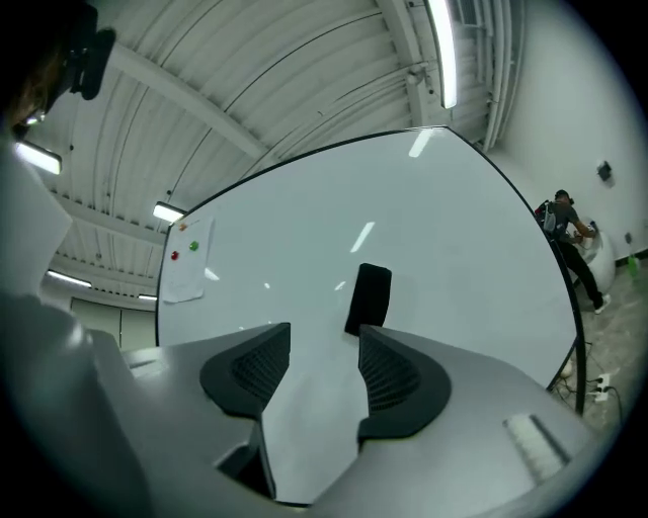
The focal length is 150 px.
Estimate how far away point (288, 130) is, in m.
1.17
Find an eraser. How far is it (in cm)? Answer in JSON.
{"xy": [371, 299], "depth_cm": 20.7}
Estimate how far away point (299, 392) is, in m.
0.19
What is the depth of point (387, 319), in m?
0.21
